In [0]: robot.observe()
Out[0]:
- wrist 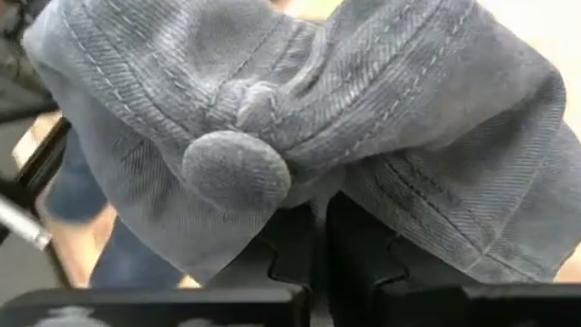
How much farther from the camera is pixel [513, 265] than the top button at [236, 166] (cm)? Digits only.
2.8
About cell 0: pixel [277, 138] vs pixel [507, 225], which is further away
pixel [507, 225]
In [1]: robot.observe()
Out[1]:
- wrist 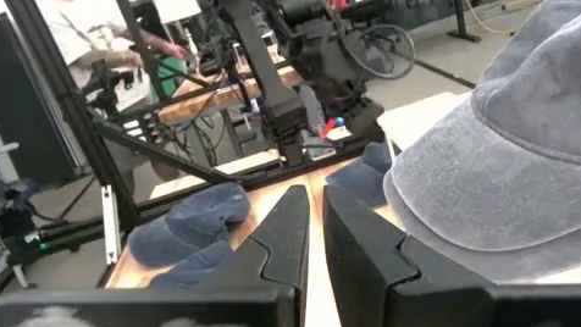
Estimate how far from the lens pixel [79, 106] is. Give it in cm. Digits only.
71.5
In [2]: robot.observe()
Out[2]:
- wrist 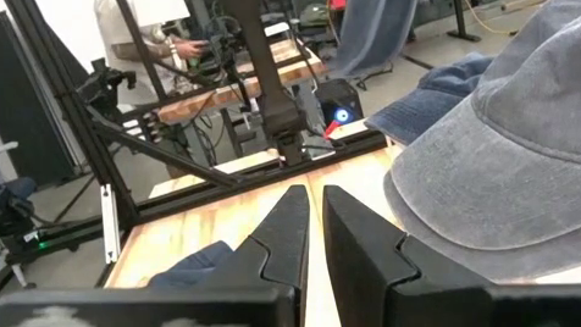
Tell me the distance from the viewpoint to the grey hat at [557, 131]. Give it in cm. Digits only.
22.3
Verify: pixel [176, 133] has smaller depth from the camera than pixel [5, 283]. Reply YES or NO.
YES
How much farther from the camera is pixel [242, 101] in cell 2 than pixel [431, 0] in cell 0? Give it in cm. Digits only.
167.0
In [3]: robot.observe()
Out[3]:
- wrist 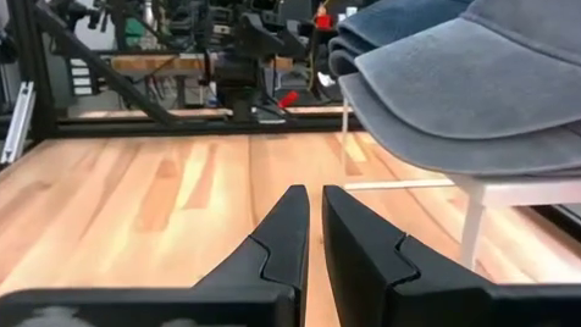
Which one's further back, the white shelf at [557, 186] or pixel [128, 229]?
pixel [128, 229]
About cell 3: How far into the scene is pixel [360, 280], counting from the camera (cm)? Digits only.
7.6
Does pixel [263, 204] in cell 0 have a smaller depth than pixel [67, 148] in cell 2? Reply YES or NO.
YES
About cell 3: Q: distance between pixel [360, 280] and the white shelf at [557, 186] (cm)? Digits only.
18.1
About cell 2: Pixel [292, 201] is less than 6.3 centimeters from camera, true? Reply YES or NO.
NO
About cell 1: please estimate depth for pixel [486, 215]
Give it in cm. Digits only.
23.6
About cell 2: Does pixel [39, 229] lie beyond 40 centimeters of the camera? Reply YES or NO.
YES
